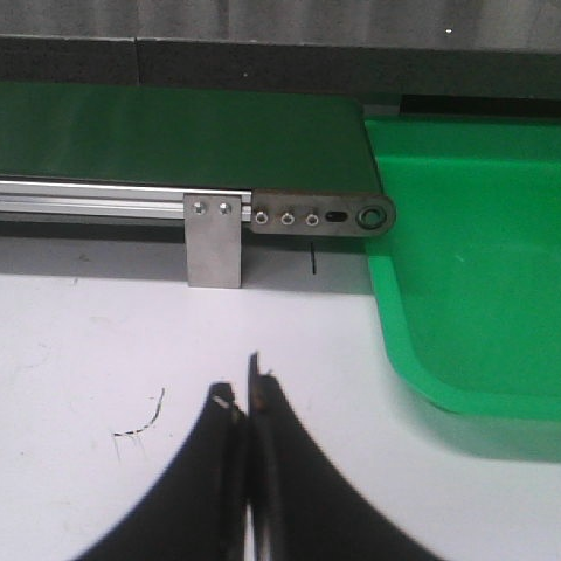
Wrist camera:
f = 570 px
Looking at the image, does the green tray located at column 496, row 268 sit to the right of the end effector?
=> yes
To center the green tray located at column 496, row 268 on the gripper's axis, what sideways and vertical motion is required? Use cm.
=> right: 16.9 cm; down: 6.5 cm
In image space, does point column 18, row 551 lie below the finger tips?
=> yes
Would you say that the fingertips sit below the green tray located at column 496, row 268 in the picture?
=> yes
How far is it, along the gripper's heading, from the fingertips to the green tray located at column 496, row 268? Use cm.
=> approximately 26.3 cm
